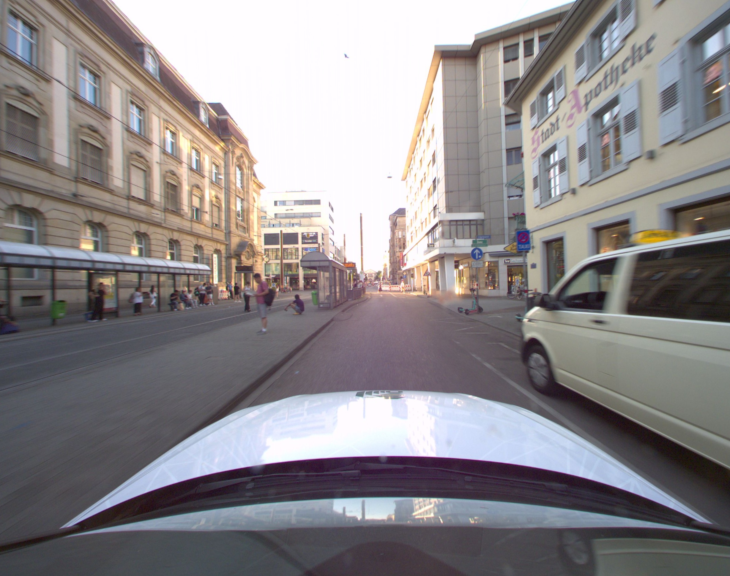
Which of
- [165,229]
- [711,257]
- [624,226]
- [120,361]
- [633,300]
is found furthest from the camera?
[165,229]

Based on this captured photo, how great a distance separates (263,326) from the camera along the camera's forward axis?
8291 millimetres

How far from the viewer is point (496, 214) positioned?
26.3 m

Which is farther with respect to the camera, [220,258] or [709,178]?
[220,258]

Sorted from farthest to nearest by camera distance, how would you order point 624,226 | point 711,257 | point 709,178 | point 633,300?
point 624,226 → point 709,178 → point 711,257 → point 633,300

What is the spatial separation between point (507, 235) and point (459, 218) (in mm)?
4680

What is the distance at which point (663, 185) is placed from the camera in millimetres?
6765

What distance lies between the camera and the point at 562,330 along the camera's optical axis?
347 cm

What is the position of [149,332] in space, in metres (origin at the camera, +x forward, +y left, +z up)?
(9.51, 6.87, -1.40)

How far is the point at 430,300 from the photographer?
958 inches

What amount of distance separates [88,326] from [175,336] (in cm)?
515

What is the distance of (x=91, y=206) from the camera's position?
17.6 m

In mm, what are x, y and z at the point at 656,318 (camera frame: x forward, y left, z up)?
(2305, -2421, -254)

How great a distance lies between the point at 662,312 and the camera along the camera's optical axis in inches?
88.8

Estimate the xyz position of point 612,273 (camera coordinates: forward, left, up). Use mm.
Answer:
(2837, -2525, 143)

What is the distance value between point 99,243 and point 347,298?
53.4ft

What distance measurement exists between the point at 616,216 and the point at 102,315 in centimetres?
2002

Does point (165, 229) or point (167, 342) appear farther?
point (165, 229)

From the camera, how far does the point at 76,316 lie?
614 inches

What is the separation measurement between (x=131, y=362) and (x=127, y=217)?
19938 millimetres

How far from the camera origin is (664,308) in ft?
7.46

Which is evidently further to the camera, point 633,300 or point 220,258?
point 220,258

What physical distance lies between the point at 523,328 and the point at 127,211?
2526 cm
